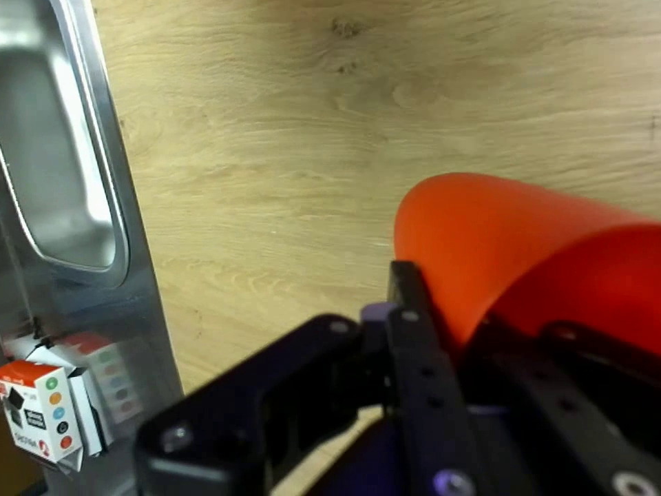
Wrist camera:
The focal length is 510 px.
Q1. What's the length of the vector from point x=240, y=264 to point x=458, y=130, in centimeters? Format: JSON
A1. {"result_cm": 27.4}

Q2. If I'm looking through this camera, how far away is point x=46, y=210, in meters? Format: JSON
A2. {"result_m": 0.815}

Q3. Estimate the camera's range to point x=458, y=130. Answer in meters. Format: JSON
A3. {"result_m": 0.332}

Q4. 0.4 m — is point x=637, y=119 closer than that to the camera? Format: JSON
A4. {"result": true}

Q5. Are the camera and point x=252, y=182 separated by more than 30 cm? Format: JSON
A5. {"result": true}

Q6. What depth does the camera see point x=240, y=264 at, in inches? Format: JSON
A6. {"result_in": 20.4}

